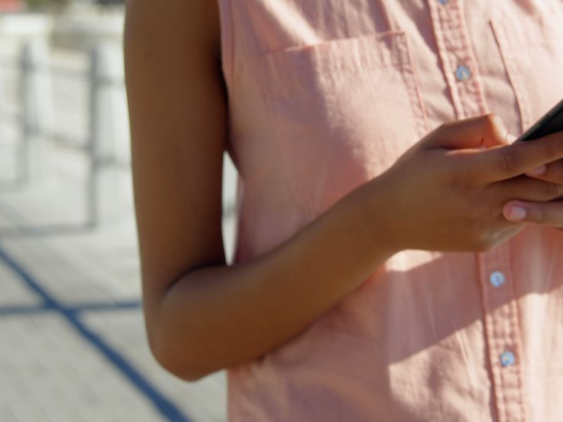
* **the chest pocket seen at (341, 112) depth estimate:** 1.00 m
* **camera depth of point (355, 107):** 1.00 m
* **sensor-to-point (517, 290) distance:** 1.03 m
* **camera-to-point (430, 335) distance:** 1.02 m
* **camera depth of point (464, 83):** 1.01 m
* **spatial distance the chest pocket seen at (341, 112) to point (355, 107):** 0.01 m
